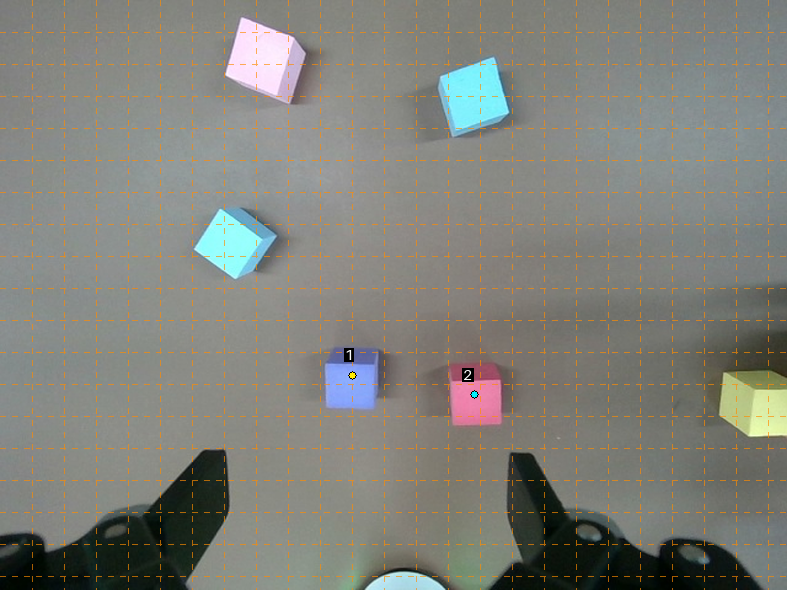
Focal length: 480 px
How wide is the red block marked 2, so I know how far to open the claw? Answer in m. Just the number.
0.063
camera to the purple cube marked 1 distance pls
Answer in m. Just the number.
0.586
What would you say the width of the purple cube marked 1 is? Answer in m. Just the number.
0.065
